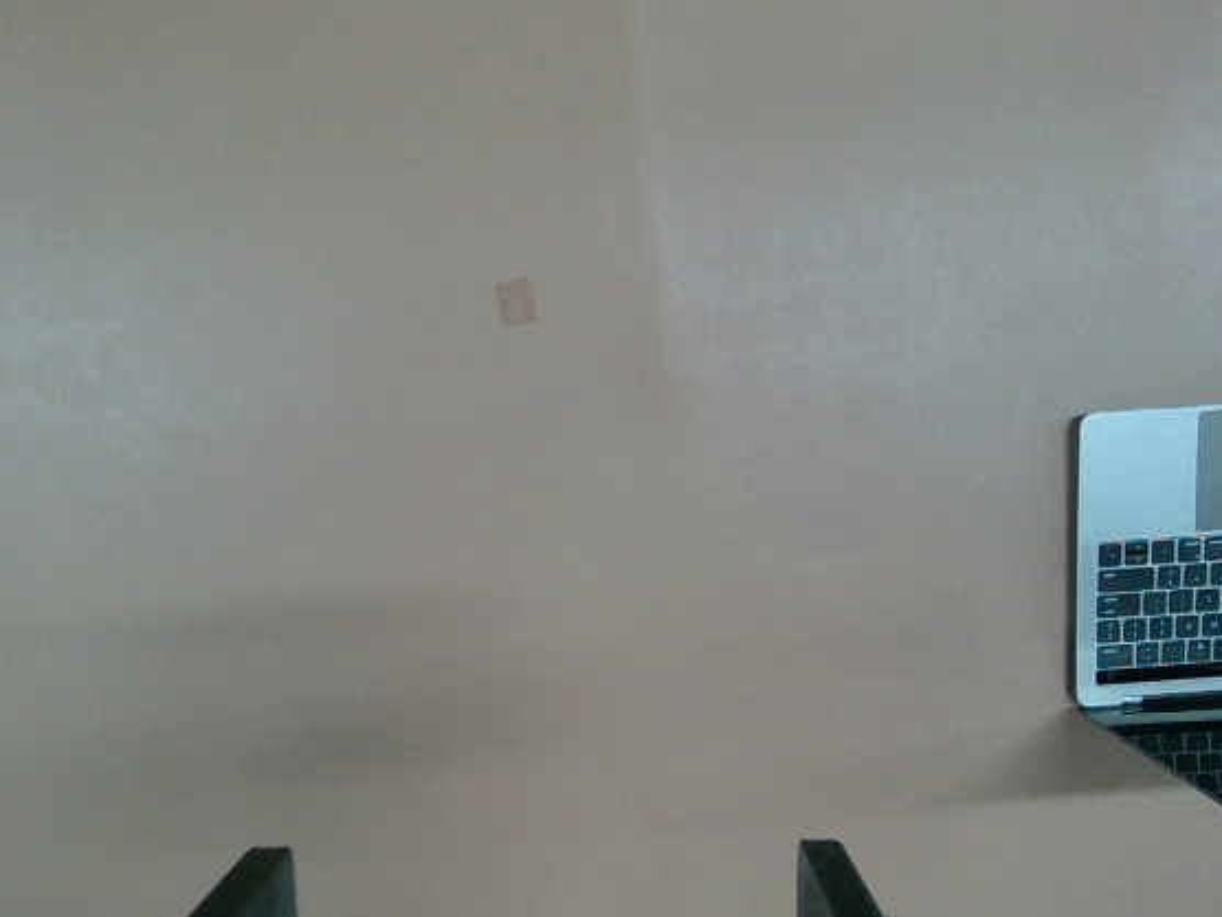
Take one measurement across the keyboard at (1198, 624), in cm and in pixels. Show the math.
Real span ≈ 10.1 cm
Edge pixels: (1193, 537), (1202, 675)
Span in pixels = √((1202 - 1193)² + (675 - 537)²) = 138 px
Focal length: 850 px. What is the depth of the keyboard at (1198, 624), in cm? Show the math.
Distance from the camera = focal length × real span / span in pixels = 850 × 10.1 / 138 = 62.2 cm
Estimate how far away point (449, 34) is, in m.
0.550
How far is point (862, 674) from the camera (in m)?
0.608
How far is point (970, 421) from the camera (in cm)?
58.5
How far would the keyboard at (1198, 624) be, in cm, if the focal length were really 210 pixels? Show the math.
Distance from the camera = focal length × real span / span in pixels = 210 × 10.1 / 138 = 15.4 cm
